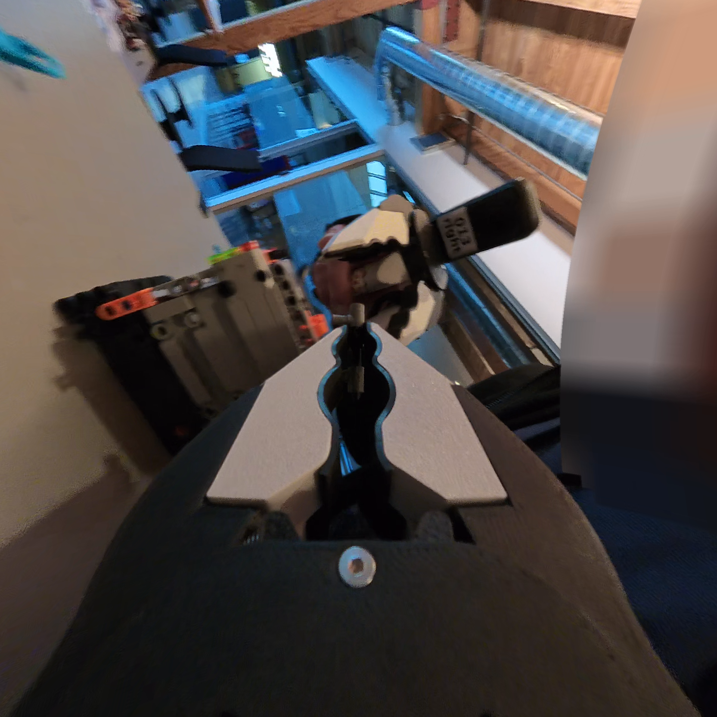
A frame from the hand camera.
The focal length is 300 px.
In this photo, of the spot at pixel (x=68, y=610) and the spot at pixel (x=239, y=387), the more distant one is the spot at pixel (x=239, y=387).
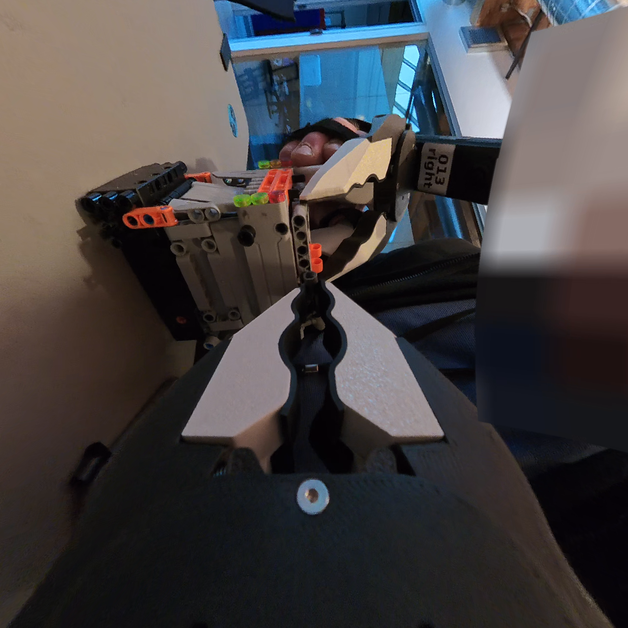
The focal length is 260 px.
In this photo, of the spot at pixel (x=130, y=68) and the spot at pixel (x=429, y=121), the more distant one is the spot at pixel (x=429, y=121).
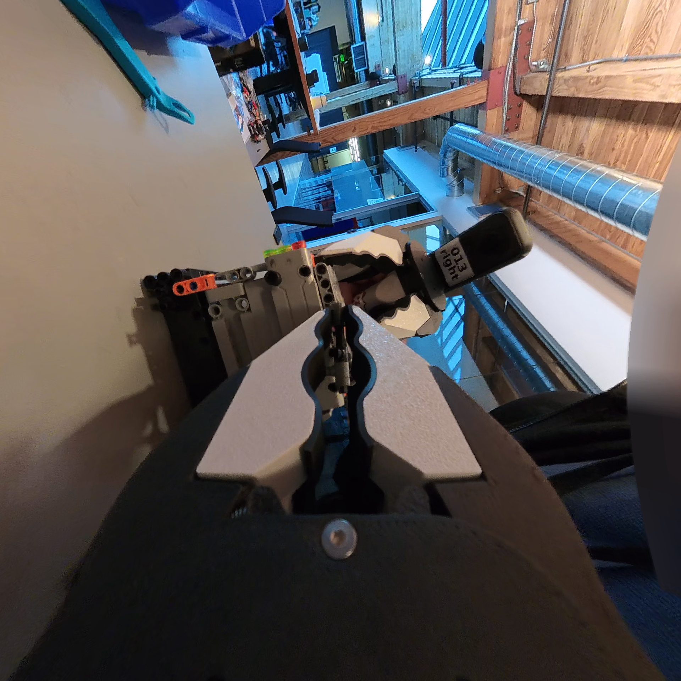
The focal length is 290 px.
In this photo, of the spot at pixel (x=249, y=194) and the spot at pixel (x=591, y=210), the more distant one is the spot at pixel (x=591, y=210).
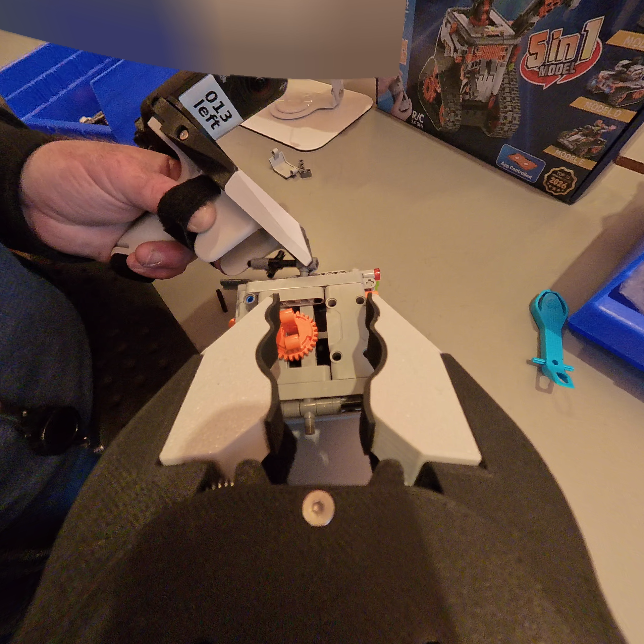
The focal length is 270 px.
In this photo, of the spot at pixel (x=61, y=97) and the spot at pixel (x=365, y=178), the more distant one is the spot at pixel (x=61, y=97).
